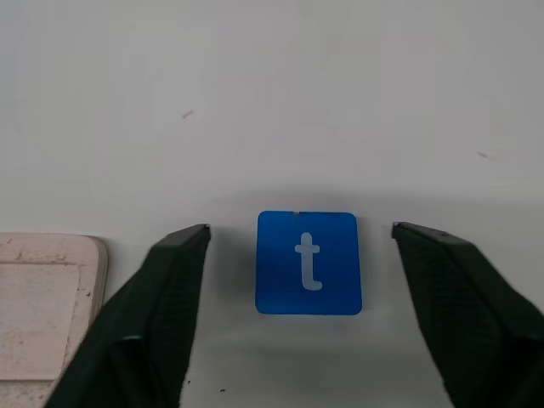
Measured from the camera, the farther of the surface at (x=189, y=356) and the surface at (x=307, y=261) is the surface at (x=307, y=261).
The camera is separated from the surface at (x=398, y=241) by 100mm.
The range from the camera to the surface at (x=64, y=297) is 101mm.
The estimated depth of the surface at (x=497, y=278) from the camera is 67mm.
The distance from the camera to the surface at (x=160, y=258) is 74mm.
